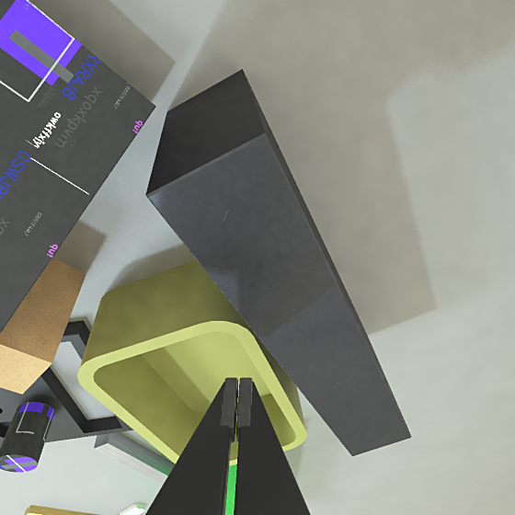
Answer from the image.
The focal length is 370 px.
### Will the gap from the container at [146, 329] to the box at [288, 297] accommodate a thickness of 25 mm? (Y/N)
N

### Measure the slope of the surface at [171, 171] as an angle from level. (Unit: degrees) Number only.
90

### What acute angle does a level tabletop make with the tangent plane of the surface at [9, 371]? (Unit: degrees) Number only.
0

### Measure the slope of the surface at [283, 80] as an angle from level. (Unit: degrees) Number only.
0

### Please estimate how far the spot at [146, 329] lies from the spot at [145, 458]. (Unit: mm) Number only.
256

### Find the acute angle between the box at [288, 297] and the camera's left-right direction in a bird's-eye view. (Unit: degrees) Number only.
64

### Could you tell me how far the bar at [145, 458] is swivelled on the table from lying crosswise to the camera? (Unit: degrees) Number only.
63

